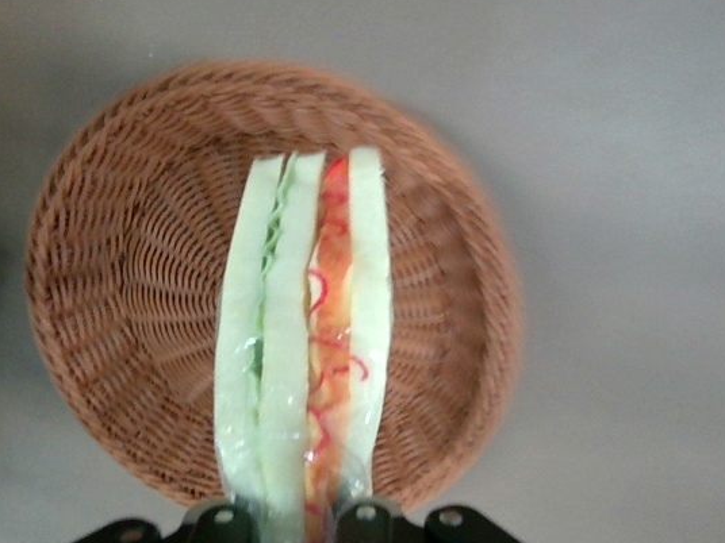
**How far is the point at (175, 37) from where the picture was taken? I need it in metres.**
About 0.311 m.

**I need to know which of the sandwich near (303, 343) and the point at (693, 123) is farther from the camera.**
My answer is the point at (693, 123).

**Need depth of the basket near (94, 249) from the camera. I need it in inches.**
It's 13.0 in away.

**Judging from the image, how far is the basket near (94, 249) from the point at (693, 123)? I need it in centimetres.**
Just about 36.1 cm.

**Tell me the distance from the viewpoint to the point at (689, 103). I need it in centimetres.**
The point at (689, 103) sits about 28.4 cm away.

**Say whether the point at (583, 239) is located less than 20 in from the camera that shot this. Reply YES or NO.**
YES.

